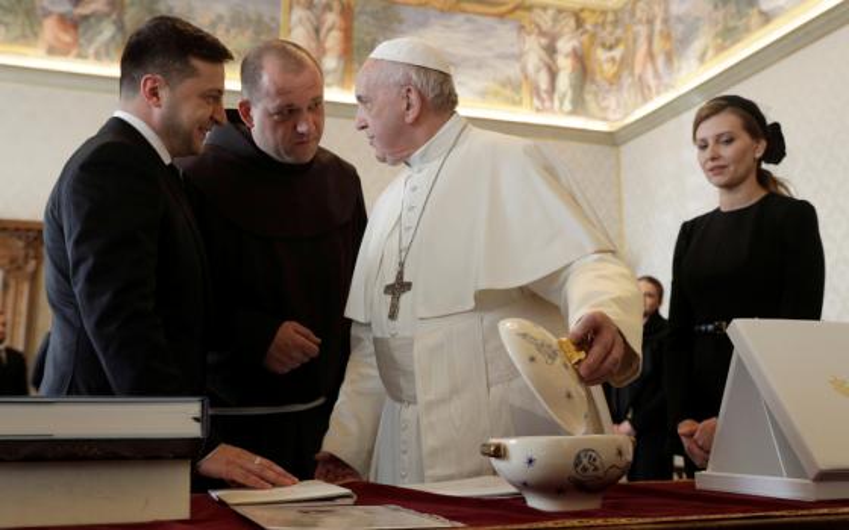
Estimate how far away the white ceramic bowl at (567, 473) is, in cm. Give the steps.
Edges: (482, 455), (633, 449)
True size ≈ 23.3 cm
Size in the image = √((633 - 482)² + (455 - 449)²) = 151 px
Focal length ≈ 910 px
Depth = focal length × true size / size in the image = 910 × 23.3 / 151 = 140.4 cm
